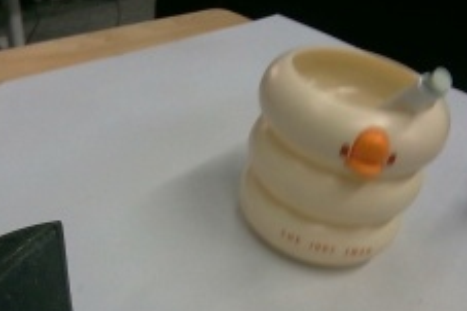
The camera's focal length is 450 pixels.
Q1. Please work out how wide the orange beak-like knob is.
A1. Approximately 2.2 centimetres

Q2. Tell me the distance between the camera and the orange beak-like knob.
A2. Approximately 20.3 centimetres

